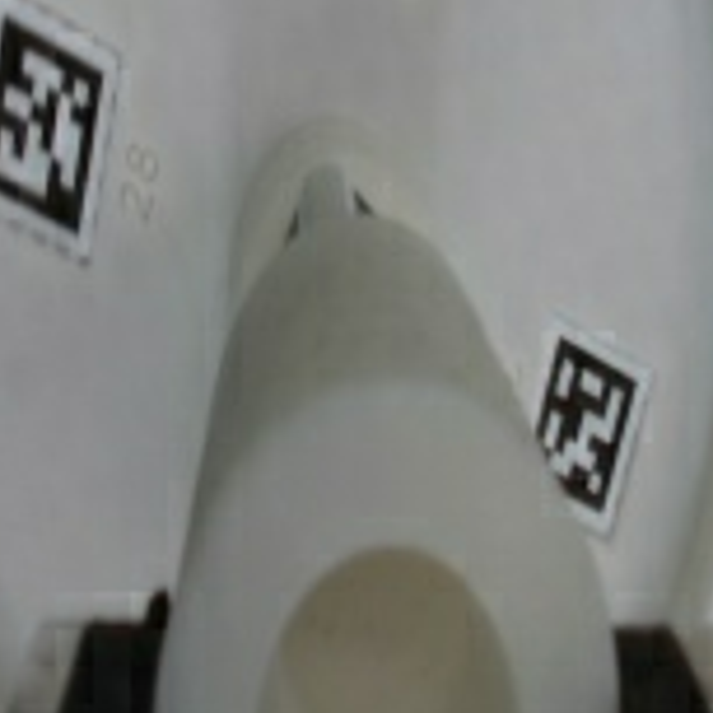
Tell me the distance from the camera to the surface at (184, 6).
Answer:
0.150 metres
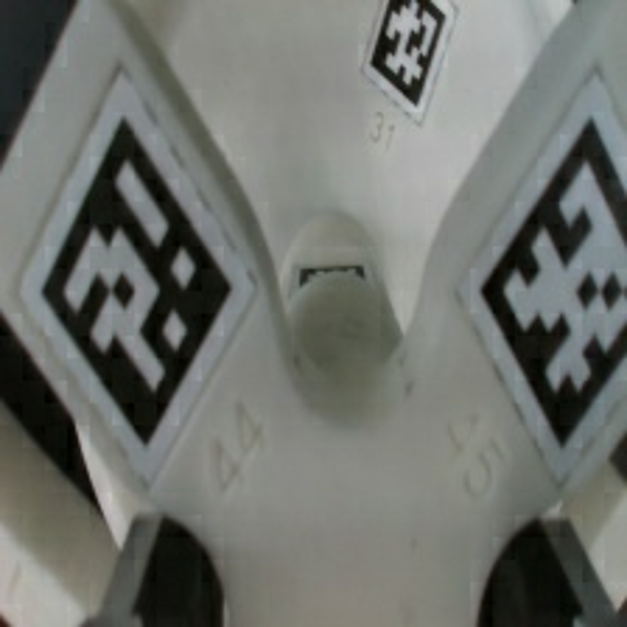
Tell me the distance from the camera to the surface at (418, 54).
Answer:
0.154 metres
